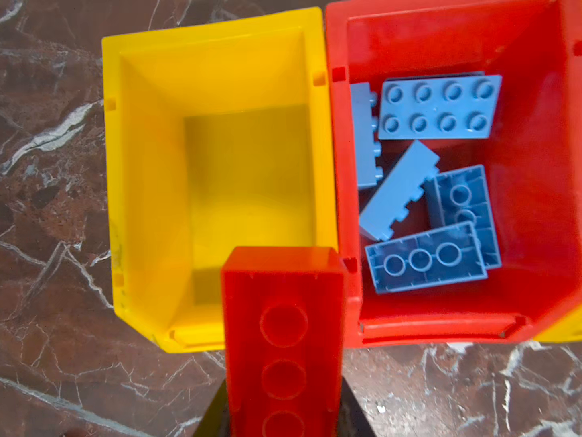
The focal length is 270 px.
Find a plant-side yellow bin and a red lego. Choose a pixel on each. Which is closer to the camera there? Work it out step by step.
Plant-side yellow bin: pixel (220, 151), depth ≈ 21.9 cm
Red lego: pixel (284, 286), depth ≈ 5.7 cm
Compare the depths: 5.7 < 21.9
Answer: red lego
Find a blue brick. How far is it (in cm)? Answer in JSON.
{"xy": [436, 256], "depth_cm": 17.1}
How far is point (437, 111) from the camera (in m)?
0.166
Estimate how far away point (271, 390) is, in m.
0.063
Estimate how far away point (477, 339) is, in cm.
17.2
